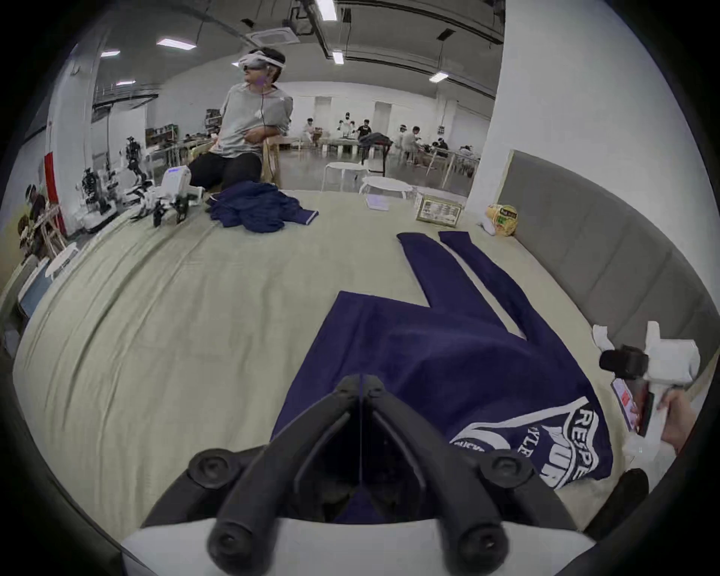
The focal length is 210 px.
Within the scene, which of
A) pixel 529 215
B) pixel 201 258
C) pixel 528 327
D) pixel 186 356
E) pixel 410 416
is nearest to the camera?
pixel 410 416

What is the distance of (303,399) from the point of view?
208 millimetres

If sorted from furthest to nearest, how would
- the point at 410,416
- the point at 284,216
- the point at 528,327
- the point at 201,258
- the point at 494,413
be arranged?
the point at 284,216 > the point at 201,258 > the point at 528,327 > the point at 494,413 > the point at 410,416

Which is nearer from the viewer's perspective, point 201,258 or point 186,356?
point 186,356

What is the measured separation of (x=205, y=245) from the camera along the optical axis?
0.416 meters

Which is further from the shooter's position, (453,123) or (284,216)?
(453,123)

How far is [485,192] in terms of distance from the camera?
109.5 cm

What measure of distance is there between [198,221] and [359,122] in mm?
7962

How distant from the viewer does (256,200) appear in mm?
514

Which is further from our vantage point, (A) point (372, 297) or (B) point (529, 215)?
(B) point (529, 215)

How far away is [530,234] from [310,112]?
27.154 feet

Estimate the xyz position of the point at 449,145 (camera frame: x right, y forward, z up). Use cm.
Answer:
(335.6, 645.9, 542.5)

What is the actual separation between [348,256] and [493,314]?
0.317m

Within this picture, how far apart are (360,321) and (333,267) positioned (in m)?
0.148

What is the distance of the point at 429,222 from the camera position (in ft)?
2.221

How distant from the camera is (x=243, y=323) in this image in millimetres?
280

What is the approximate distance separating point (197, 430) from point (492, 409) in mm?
343

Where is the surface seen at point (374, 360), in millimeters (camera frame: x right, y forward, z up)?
(18, 252, -87)

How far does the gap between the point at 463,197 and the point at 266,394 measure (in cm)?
388.4

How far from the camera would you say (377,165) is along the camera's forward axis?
2634 millimetres

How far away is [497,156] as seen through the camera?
940 millimetres

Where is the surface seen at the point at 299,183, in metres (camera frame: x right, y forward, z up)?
(-0.827, 2.604, 1.426)

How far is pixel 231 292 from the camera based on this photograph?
1.056 ft
